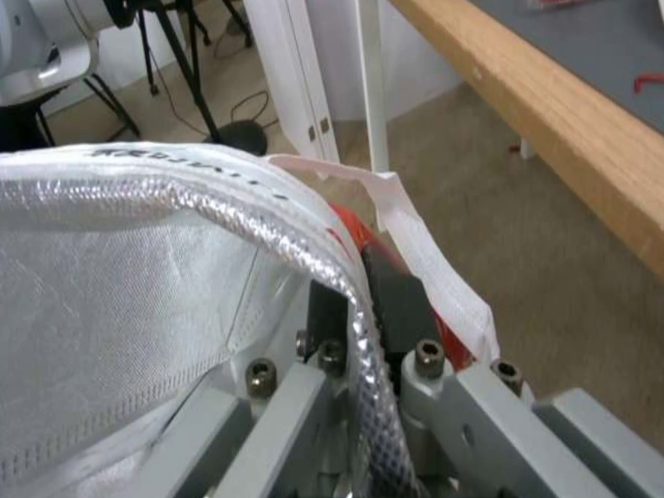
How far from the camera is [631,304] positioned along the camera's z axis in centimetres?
85.4

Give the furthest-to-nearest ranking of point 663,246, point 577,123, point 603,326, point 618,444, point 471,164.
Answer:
point 471,164 > point 603,326 > point 577,123 > point 663,246 > point 618,444

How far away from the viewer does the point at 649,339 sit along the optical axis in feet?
2.638

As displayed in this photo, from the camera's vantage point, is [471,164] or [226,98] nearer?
[471,164]

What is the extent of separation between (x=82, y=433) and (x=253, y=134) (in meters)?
1.582

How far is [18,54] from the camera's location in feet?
0.997

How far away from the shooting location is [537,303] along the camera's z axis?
0.915 m

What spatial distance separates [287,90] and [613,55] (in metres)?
1.212

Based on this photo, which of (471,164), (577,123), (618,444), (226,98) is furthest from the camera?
(226,98)

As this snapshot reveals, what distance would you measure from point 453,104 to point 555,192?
50.3 cm

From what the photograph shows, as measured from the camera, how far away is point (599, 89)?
216 millimetres

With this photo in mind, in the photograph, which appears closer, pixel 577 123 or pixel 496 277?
pixel 577 123

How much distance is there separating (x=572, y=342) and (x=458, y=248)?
1.120 feet

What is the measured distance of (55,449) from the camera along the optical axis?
16.4cm

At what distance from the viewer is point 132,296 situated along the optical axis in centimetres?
16.9

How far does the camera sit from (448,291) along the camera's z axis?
19.9 cm

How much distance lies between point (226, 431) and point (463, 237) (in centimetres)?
109.5

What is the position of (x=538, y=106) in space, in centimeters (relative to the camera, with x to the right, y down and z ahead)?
(12.7, -6.6, 22.2)

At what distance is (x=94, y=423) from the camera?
17.3 cm

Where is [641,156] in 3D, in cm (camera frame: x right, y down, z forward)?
(15.5, -3.5, 18.1)

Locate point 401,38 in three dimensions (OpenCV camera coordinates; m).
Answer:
(0.255, -0.582, 1.331)

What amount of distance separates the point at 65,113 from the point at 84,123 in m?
0.345

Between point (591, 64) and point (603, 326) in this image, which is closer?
point (591, 64)
